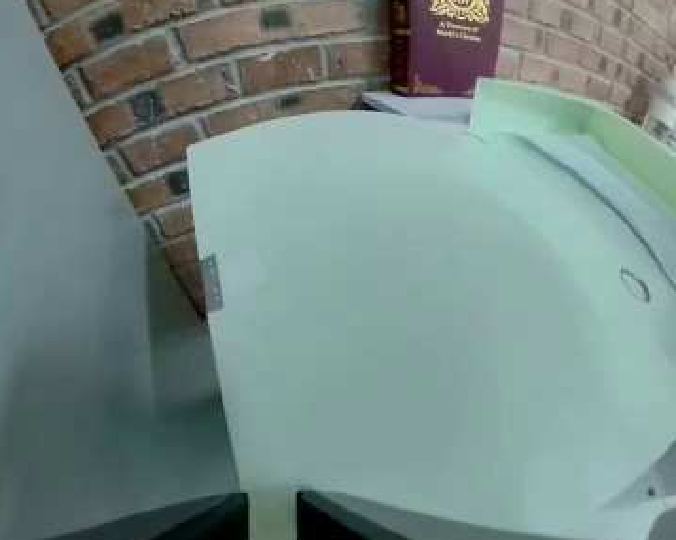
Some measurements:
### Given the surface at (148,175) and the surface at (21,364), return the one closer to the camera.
surface at (21,364)

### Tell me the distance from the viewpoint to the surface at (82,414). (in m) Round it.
0.11

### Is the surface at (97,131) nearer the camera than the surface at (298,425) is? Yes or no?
No.

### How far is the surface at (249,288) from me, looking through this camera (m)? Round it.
0.14

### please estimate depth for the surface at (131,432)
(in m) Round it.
0.16

